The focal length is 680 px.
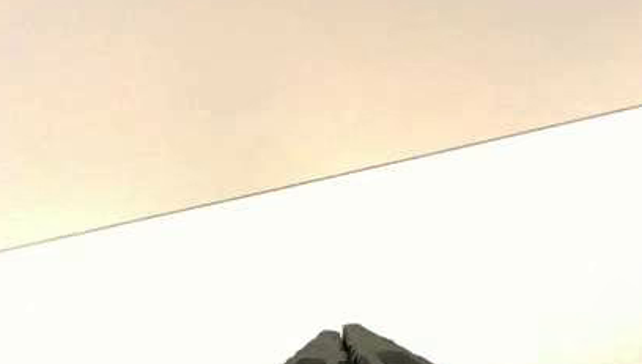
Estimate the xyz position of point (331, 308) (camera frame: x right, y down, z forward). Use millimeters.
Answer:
(8, 97, 517)

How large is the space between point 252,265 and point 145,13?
0.697 feet

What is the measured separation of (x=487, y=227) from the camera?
1.827ft

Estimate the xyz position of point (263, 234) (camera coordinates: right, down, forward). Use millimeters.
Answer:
(-50, 45, 585)

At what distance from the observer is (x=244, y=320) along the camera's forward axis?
519 mm

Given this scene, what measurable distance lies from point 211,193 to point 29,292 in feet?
0.59

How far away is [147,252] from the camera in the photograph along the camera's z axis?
23.13 inches

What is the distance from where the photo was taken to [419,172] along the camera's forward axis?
2.014 ft

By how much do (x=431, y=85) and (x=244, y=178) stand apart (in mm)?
181

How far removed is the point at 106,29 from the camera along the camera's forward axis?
513 millimetres

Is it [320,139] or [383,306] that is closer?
[383,306]

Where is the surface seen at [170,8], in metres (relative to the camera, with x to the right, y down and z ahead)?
(-0.111, -0.127, 0.512)

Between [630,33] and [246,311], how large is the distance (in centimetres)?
39.3

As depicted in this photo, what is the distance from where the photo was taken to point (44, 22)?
503 mm

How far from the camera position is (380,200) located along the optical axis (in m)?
0.60

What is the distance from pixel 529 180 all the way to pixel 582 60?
11.2 cm

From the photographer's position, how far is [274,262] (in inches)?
22.01

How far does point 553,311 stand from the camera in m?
0.49

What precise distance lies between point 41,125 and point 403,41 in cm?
29.9
